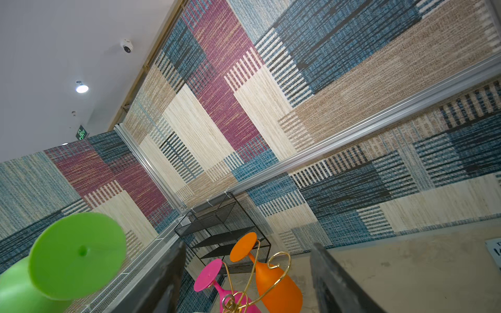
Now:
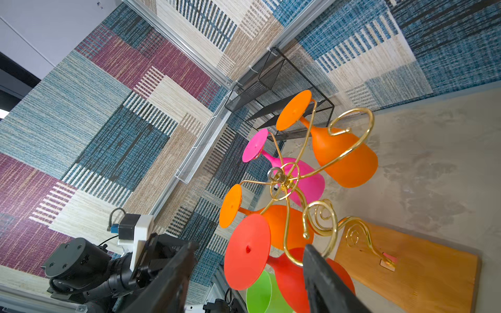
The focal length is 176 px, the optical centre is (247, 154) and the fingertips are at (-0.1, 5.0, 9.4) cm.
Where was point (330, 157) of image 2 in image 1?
[267, 288]
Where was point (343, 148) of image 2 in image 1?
[277, 282]
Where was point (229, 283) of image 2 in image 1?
out of view
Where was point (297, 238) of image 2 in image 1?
out of view
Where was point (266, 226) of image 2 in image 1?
out of view
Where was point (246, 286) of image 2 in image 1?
out of view
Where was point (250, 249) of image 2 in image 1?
out of view
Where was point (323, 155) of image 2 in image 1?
[264, 288]
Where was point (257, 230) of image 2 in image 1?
out of view
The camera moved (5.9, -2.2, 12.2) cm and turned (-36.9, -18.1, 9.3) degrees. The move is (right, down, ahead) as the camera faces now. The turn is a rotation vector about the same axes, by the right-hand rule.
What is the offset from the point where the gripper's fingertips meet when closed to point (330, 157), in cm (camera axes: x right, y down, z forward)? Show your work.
In image 1: (267, 288)
Lens distortion: small
Corrected for the turn = (267, 288) rotated by (36.9, 18.1, -9.3) degrees = (329, 151)
Parallax in y = 151 - 157 = -6 px, too small to triangulate
Depth: about 29.9 cm
Right of the camera = (x - centre x) * depth / focal length = (330 - 247) * 29.9 / 176 = 14.1 cm
Down from the camera = (y - centre y) * depth / focal length = (157 - 154) * 29.9 / 176 = 0.5 cm
From the fingertips = (right, down, depth) - fingertips = (14.1, 0.5, 29.9) - (-0.1, 5.0, 9.4) = (14.2, -4.5, 20.5) cm
Between the fingers? no
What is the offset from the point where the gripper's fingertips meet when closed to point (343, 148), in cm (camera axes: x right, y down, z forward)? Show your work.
In image 1: (277, 282)
Lens distortion: small
Corrected for the turn = (277, 282) rotated by (36.9, 18.1, -9.3) degrees = (339, 147)
Parallax in x = 339 - 343 = -4 px, too small to triangulate
Depth: about 29.2 cm
Right of the camera = (x - centre x) * depth / focal length = (343 - 247) * 29.2 / 176 = 15.9 cm
Down from the camera = (y - centre y) * depth / focal length = (148 - 154) * 29.2 / 176 = -1.0 cm
From the fingertips = (right, down, depth) - fingertips = (15.9, -1.0, 29.2) - (-0.1, 5.0, 9.4) = (16.0, -6.0, 19.8) cm
Between the fingers? no
